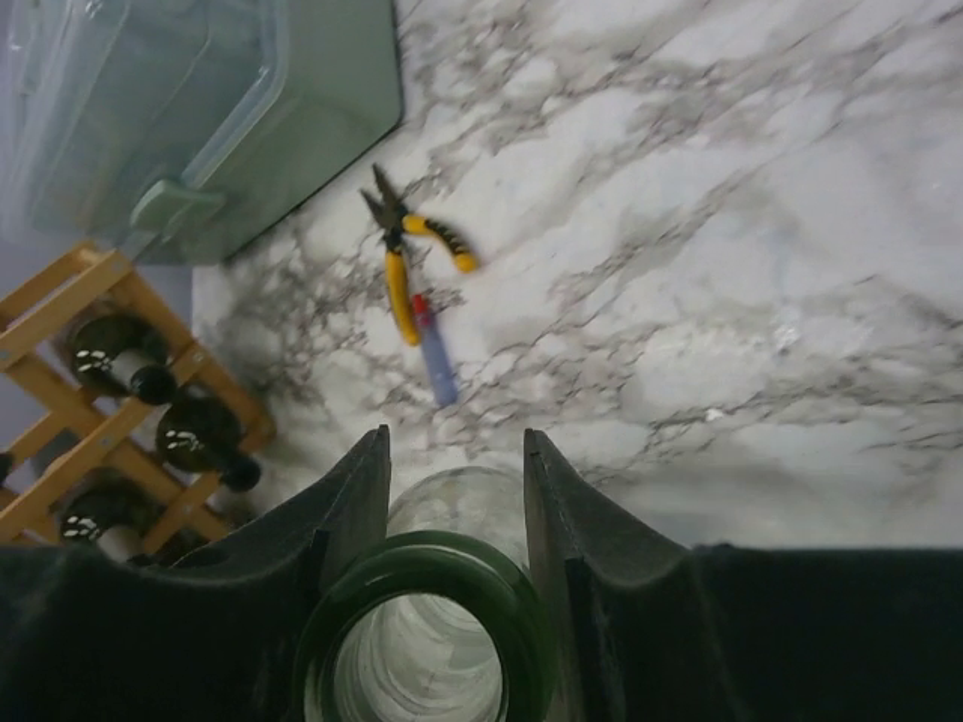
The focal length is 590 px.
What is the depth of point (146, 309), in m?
0.510
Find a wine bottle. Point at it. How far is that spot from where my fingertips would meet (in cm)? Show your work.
Where the fingertips would meet: pixel (462, 442), depth ≈ 14.9 cm
Wine bottle: pixel (112, 349), depth ≈ 46.8 cm
Forward = object depth - fingertip depth = 46.8 - 14.9 = 31.9 cm
Right of the fingertips ≈ -29.4 cm
Down from the fingertips ≈ -3.2 cm
Total distance = √(forward² + right² + down²) = √(31.9² + (-29.4)² + (-3.2)²) = 43.5 cm
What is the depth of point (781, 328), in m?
0.264
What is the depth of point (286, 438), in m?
0.603
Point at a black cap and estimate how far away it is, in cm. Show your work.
Pixel: (152, 384)
Edges: (145, 402), (162, 367)
Apparent size = √((162 - 145)² + (402 - 367)²) = 39 px
True size ≈ 2.8 cm
Depth = focal length · true size / apparent size = 590 · 2.8 / 39 = 42.4 cm
